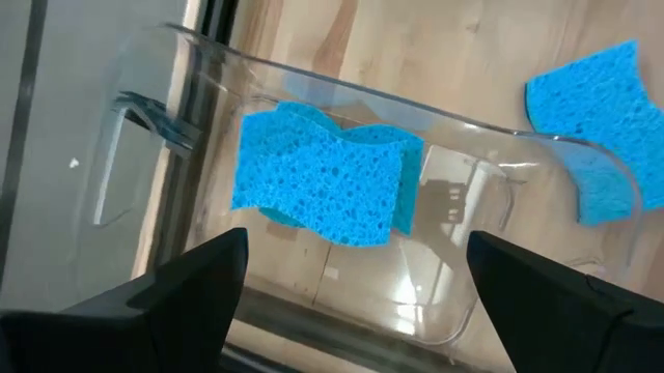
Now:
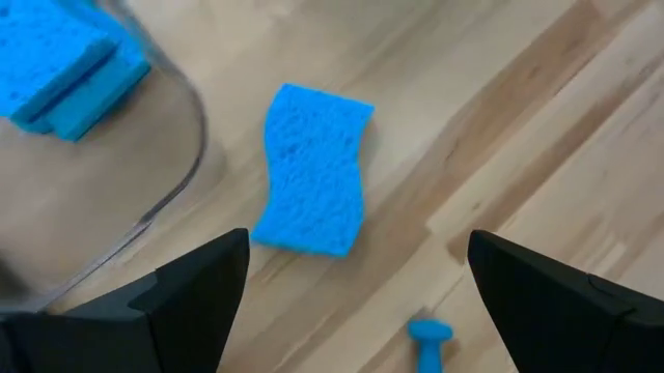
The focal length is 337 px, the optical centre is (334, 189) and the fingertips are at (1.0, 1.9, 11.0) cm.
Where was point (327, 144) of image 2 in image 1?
[610, 104]
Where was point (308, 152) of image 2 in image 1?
[596, 123]
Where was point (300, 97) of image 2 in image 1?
[557, 81]
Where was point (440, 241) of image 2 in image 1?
out of view
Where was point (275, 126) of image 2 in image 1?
[549, 119]
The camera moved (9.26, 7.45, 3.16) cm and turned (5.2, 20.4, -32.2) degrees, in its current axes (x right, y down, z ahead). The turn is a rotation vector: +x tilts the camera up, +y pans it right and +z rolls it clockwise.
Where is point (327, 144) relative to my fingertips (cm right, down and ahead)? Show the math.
Match in image 1: (610, 104)
Lens distortion: small
Without the rotation = (610, 104) rotated by (-5.2, -20.4, 32.2) degrees = (448, 248)
Parallax in x = 448 − 327 = 121 px
Pixels from centre = 448 − 334 = 114 px
Depth = (focal length × move right − pixels from centre × move ahead) / parallax = (337 × 9.26 − 114 × 3.16) / 121 = (3120.62 − 360.24) / 121 = 2760.38 / 121 = 22.8 cm
Right of the camera = (x − centre x) × depth / focal length = (327 − 334) × 22.8 / 337 = -0.5 cm
Down from the camera = (y − centre y) × depth / focal length = (144 − 189) × 22.8 / 337 = -3.0 cm
From the fingertips = (right, down, depth) − fingertips = (-0.5, -3.0, 22.8) − (1.0, 1.9, 11.0) = (-1.5, -4.9, 11.8) cm
Between the fingers? no
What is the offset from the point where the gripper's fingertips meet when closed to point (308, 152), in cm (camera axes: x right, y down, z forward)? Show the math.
Match in image 1: (596, 123)
Lens distortion: small
Without the rotation = (596, 123) rotated by (-5.2, -20.4, 32.2) degrees = (433, 256)
Parallax in x = 433 − 308 = 125 px
Pixels from centre = 433 − 334 = 99 px
Depth = (focal length × move right − pixels from centre × move ahead) / parallax = (337 × 9.26 − 99 × 3.16) / 125 = (3120.62 − 312.84) / 125 = 2807.78 / 125 = 22.5 cm
Right of the camera = (x − centre x) × depth / focal length = (308 − 334) × 22.5 / 337 = -1.7 cm
Down from the camera = (y − centre y) × depth / focal length = (152 − 189) × 22.5 / 337 = -2.5 cm
From the fingertips = (right, down, depth) − fingertips = (-1.7, -2.5, 22.5) − (1.0, 1.9, 11.0) = (-2.7, -4.4, 11.5) cm
Between the fingers? no
